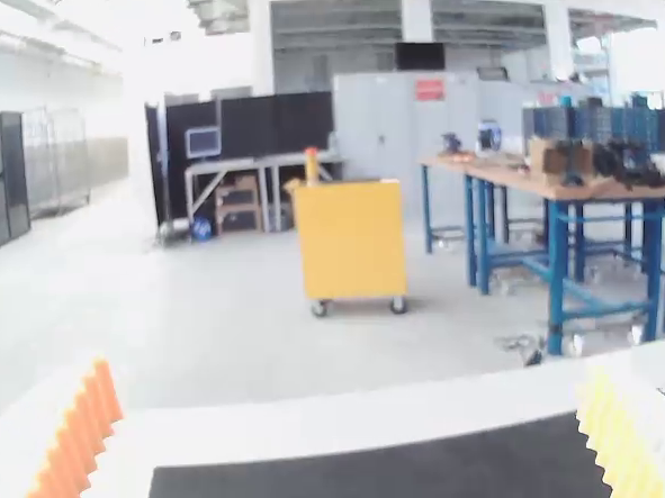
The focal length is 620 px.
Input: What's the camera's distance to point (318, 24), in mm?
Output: 8206 mm
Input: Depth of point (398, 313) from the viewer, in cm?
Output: 437.8 cm
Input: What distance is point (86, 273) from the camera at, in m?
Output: 6.138 m
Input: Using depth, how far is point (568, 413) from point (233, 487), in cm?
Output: 60.4 cm
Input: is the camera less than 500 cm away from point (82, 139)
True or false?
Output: False
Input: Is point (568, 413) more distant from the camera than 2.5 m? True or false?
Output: False
